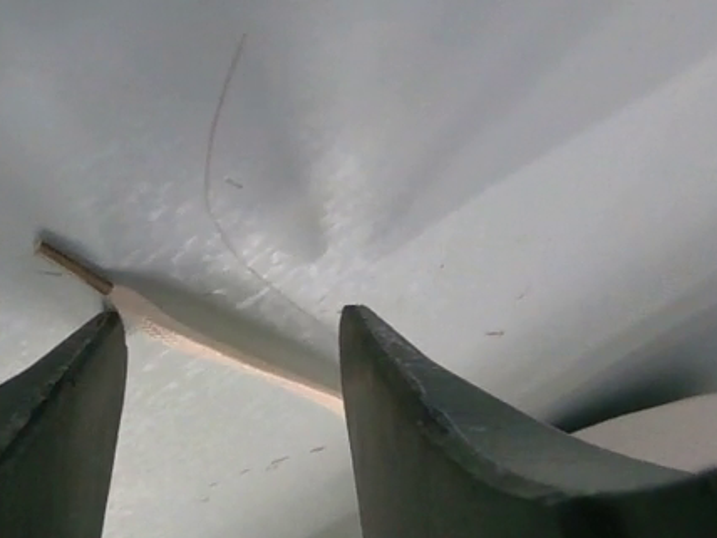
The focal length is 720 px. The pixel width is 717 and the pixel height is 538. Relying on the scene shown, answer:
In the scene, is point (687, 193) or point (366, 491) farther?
point (687, 193)

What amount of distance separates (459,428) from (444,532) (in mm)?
13

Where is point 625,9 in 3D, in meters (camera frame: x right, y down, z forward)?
(0.050, -0.050, 0.145)

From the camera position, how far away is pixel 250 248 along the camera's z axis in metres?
0.147

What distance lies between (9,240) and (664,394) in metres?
0.225

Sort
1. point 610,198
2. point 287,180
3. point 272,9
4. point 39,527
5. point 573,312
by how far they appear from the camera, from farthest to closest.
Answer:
point 573,312 > point 610,198 > point 287,180 > point 272,9 > point 39,527

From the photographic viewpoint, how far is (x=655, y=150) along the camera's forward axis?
0.176m

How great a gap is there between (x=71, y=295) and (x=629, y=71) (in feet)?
0.401

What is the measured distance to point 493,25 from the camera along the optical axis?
13.5 cm

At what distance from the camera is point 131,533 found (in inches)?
7.99

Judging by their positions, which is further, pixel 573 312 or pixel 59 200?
pixel 573 312

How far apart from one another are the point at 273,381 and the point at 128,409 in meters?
0.036

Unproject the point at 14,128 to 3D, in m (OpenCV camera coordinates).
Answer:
(-0.056, -0.023, 0.109)

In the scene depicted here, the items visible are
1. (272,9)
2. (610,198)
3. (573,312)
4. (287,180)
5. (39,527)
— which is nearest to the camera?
(39,527)

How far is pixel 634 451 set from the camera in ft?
0.764

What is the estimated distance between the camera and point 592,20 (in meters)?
0.143

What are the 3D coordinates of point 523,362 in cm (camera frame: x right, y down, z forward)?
(4.6, 2.7, 21.8)

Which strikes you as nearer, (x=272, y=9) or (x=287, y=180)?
(x=272, y=9)

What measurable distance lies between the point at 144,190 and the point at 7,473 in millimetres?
64

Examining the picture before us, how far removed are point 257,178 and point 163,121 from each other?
0.075ft

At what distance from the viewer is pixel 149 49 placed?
0.362 feet

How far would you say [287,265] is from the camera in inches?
6.10

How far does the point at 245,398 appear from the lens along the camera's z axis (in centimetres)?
18.0
